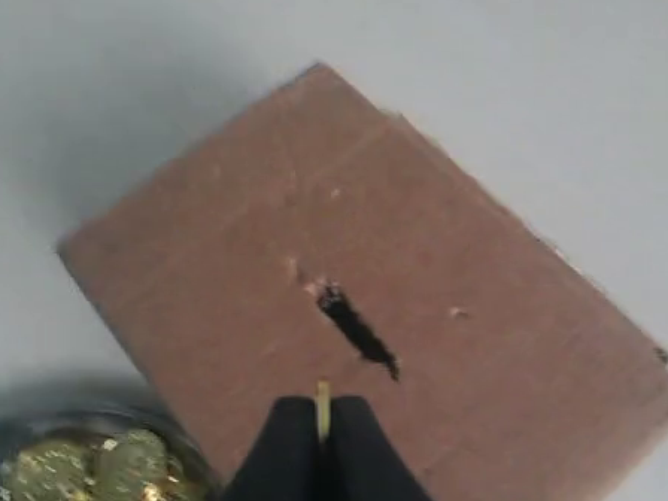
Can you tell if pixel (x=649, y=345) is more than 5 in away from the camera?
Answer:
Yep.
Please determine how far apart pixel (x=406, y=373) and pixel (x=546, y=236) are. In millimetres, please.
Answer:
167 mm.
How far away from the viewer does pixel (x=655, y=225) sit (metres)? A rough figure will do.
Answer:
0.38 m.
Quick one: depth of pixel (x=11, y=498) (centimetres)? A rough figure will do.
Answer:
34 cm.
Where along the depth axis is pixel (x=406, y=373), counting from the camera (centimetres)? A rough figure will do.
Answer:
25 cm.
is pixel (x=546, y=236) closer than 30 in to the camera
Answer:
Yep.
